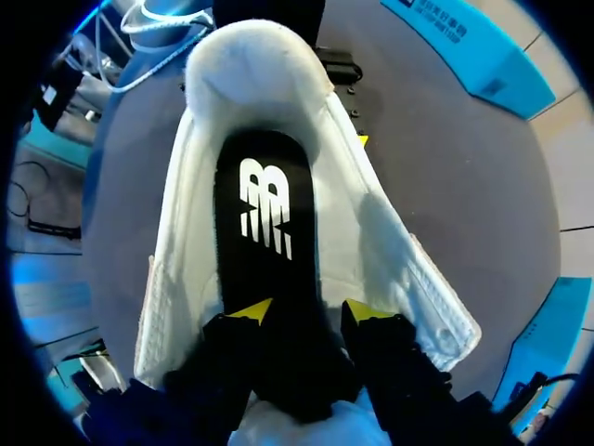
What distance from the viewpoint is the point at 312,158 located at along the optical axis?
10.8cm

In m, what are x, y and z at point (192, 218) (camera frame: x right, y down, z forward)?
(-0.053, -0.004, 0.077)

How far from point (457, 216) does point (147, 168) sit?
324 millimetres

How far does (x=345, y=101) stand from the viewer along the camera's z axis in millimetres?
109

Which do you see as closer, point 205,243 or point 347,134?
point 347,134

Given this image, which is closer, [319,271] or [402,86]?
[319,271]

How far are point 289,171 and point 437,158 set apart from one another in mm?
152

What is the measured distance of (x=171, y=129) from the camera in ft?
0.500

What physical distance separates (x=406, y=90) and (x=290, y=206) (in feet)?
0.646

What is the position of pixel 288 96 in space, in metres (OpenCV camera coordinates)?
(-0.009, -0.054, 0.066)

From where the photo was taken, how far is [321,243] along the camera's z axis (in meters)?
0.113

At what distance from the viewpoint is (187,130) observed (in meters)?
0.060

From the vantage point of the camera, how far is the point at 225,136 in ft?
0.307

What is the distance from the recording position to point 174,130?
152 millimetres

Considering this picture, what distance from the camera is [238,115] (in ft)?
0.270

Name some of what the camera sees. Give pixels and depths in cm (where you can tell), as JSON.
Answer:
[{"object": "shoe", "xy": [370, 223]}, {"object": "black insole", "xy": [264, 213], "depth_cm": 10.8}]

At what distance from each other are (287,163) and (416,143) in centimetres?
13.3

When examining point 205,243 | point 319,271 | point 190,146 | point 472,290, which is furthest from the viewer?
point 472,290
